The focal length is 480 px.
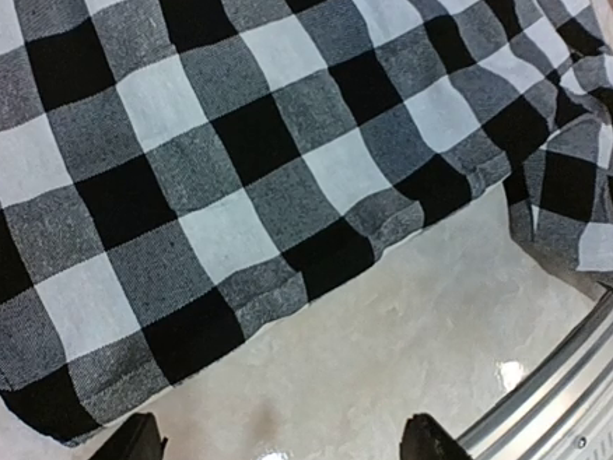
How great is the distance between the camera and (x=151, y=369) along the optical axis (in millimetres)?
195

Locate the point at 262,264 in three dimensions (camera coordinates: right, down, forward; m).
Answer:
(-0.022, 0.017, 0.233)

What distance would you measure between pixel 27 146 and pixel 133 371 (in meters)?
0.118

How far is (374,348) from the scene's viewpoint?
0.265m

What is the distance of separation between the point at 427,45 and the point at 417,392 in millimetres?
215

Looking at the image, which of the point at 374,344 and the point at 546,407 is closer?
the point at 374,344

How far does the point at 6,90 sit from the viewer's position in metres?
0.197

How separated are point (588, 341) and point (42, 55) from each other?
0.420m

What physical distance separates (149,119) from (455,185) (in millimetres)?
171

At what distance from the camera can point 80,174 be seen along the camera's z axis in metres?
0.211

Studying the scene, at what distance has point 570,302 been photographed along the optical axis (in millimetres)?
324

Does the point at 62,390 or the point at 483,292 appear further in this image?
the point at 483,292

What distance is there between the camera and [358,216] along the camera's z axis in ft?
0.820

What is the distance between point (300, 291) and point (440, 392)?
0.124 meters

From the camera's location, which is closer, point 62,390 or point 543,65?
point 62,390

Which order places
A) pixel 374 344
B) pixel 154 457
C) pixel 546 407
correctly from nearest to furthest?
pixel 154 457, pixel 374 344, pixel 546 407

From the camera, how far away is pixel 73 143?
210 millimetres

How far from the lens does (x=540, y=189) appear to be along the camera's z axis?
0.300 metres

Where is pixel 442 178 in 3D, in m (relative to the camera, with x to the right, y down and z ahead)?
(0.078, -0.029, 0.265)

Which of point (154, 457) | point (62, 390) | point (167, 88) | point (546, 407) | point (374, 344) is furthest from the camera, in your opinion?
point (546, 407)

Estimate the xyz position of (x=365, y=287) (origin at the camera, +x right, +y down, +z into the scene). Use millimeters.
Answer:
(33, 32, 266)

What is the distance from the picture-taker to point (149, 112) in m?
0.224

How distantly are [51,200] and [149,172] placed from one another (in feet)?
0.166
